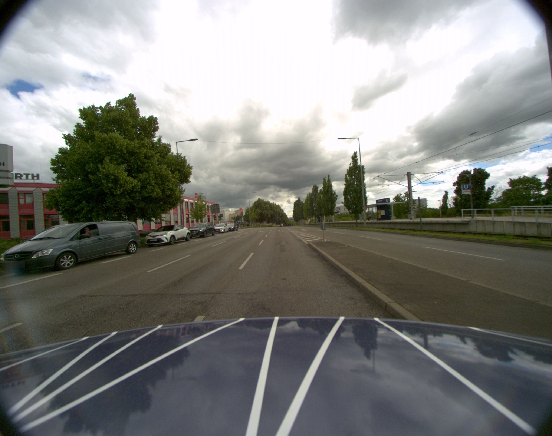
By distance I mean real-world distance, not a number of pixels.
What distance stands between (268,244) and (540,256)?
38.7 ft

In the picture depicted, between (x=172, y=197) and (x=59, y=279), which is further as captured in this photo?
(x=172, y=197)

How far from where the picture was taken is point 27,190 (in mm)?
24660

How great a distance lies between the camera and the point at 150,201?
16260mm

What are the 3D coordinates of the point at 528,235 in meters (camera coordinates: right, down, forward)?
(16.81, 1.05, 12.96)

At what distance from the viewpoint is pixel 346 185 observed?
1068 inches

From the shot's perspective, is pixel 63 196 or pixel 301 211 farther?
pixel 301 211

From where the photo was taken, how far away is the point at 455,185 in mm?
42168

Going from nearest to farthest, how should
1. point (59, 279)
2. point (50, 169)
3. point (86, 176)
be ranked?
1. point (59, 279)
2. point (86, 176)
3. point (50, 169)

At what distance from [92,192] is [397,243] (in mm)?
19304

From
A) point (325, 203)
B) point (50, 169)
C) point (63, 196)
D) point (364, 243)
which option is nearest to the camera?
point (364, 243)

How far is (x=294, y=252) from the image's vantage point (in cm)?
966

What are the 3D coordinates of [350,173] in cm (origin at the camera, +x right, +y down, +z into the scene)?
(997, -633, 2639)

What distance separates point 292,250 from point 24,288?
9245mm

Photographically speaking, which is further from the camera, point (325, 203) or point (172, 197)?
point (325, 203)

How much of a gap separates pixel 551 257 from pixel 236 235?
2088 centimetres

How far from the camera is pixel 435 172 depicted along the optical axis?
25712 mm

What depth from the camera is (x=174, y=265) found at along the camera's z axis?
762 centimetres

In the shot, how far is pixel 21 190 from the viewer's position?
968 inches

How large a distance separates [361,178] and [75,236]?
27.1 metres

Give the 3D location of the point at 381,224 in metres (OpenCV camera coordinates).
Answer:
(16.02, 0.62, 29.68)

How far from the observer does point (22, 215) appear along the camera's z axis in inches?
964

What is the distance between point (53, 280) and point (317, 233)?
721 inches
